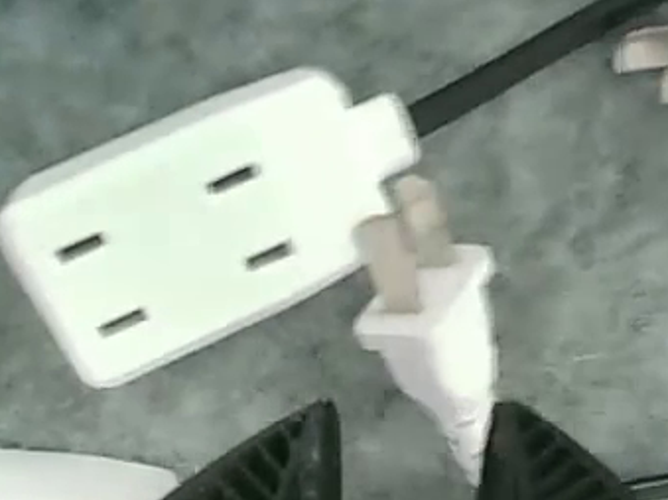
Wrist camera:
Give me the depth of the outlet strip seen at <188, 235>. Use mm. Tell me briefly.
Depth: 125 mm.
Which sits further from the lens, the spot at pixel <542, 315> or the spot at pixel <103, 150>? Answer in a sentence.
I think the spot at pixel <542, 315>.
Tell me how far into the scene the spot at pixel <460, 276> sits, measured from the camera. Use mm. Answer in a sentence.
It's about 132 mm away.
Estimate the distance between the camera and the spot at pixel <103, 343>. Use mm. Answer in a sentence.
I'd estimate 127 mm.
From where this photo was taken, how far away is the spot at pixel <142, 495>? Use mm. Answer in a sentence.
That's 143 mm.
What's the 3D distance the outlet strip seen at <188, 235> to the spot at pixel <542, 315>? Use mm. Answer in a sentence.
I'd say 62 mm.
